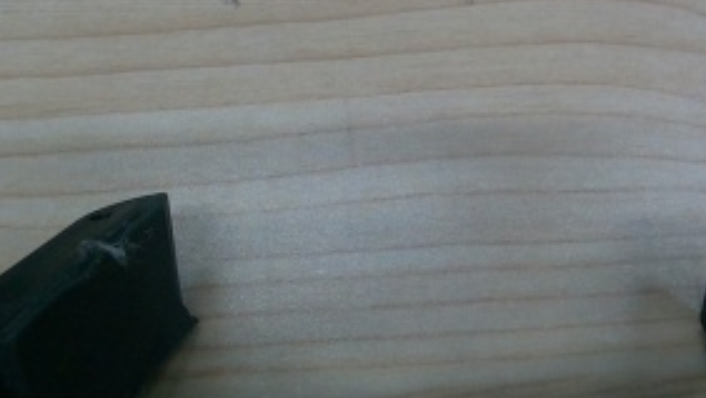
The 3D distance between the surface at 331,133 and the surface at 602,163 comes to 56 mm.
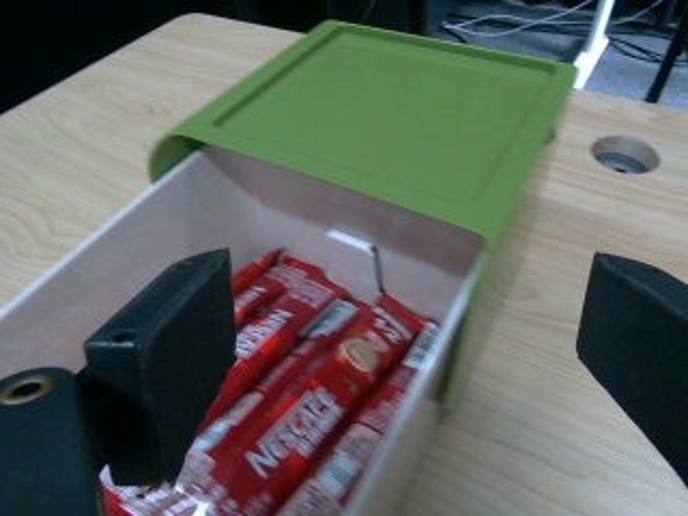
The 3D distance between the surface at 41,349 and the surface at 540,61 comes to 239 mm.
